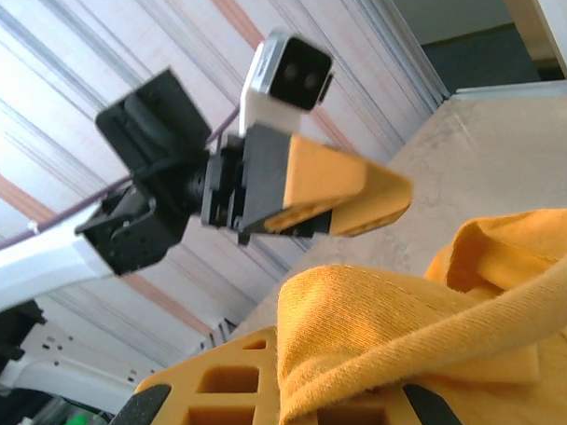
Say which is more distant from the camera: the cloth at pixel column 399, row 324 or pixel column 319, row 88.
Pixel column 319, row 88
Who's closer to the camera, pixel column 33, row 156 or pixel column 337, row 118?
Pixel column 33, row 156
Estimate depth: pixel column 344, row 190. Use centimetres.
17.2cm
